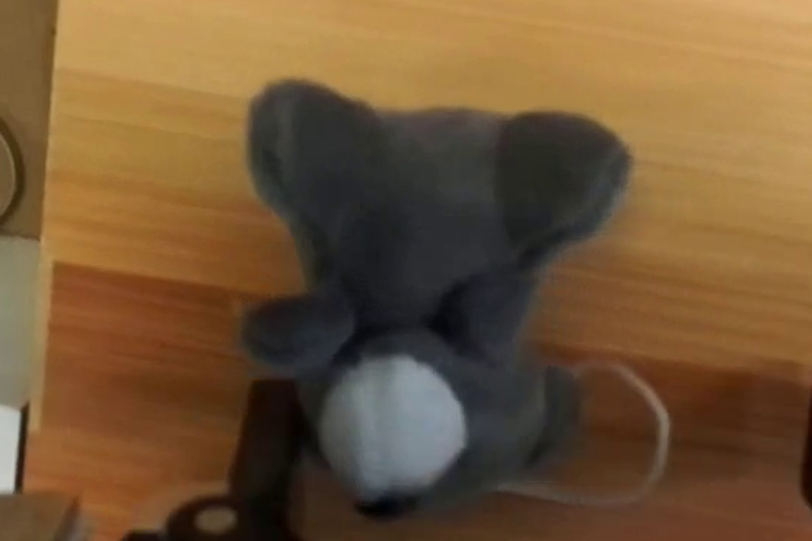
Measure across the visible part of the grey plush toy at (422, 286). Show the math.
Physical size ~ 5.7 cm
Edges: (394, 514), (444, 108)
Size in the image = sqrt((444 - 394)**2 + (514 - 108)**2) = 409 px
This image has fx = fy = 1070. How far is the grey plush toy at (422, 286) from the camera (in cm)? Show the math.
Depth = focal length * physical size / size in the image = 1070 * 5.7 / 409 = 14.9 cm
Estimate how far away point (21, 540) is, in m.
0.109
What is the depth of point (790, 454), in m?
0.171
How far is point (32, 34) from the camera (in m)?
0.273
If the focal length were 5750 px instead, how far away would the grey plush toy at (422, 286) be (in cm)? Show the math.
Depth = focal length * physical size / size in the image = 5750 * 5.7 / 409 = 80.1 cm
